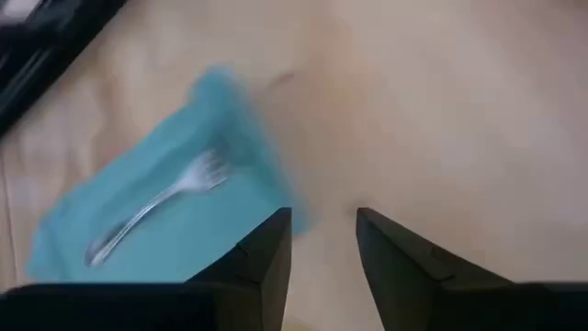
Distance from the end of the fingers to the napkin at (156, 211), please. About 15.6 cm.
